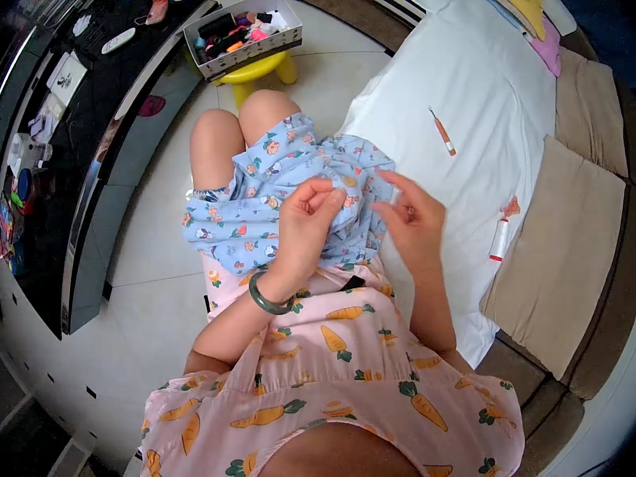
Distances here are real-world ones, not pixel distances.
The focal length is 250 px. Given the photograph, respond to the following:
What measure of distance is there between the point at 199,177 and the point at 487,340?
36.67 inches

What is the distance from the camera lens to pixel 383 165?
0.456 meters

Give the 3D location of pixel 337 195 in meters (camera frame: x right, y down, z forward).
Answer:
(0.023, -0.049, 0.282)

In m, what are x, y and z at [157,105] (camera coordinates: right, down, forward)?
(-0.665, -0.544, 0.742)

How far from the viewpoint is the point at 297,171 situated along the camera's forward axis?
38.6 centimetres

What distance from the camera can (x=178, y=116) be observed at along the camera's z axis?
0.707m

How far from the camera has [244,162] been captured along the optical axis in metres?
0.372

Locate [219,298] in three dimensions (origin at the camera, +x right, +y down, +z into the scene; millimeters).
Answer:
(-196, 121, 452)

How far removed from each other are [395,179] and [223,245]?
0.286 m

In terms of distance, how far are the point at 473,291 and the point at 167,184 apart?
106.8 cm

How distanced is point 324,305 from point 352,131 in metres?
0.356

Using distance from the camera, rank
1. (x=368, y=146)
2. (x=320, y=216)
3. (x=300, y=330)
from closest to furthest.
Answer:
(x=320, y=216), (x=300, y=330), (x=368, y=146)

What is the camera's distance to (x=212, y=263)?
0.434 m

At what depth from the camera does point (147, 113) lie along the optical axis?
2.451 feet

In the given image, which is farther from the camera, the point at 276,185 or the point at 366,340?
the point at 276,185

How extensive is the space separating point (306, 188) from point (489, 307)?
0.668m

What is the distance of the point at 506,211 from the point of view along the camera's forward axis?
549 millimetres

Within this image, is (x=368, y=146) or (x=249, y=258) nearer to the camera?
(x=249, y=258)

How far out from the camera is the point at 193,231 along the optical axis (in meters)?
0.346

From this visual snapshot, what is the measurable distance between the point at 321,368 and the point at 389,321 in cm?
12.2

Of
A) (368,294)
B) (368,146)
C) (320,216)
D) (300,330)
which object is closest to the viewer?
(320,216)

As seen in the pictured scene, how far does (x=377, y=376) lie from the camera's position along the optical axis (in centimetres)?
24.2

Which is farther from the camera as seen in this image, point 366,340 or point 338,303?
point 338,303
